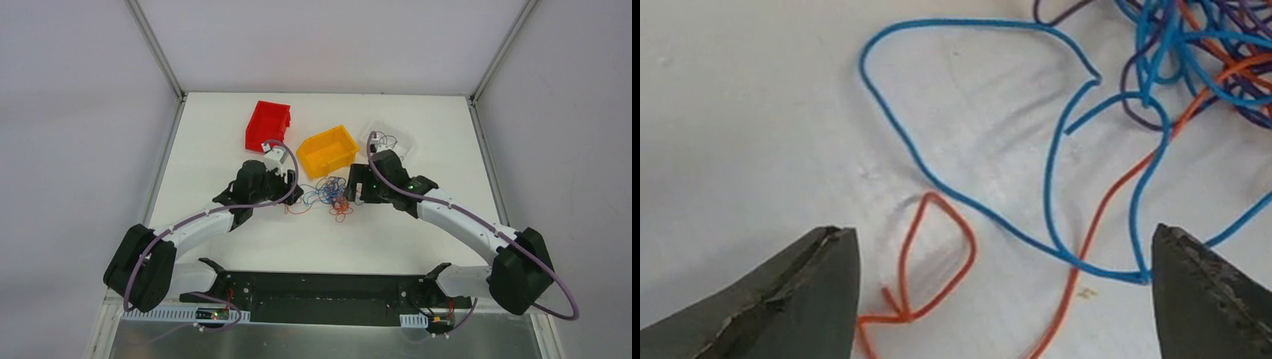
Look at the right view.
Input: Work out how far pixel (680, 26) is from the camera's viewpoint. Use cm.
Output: 21.6
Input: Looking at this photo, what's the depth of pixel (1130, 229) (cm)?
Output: 24.4
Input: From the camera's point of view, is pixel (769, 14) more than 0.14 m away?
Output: yes
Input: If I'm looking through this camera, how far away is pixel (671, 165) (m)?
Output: 0.213
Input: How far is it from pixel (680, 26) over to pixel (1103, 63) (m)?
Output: 0.127
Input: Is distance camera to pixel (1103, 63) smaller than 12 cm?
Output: no
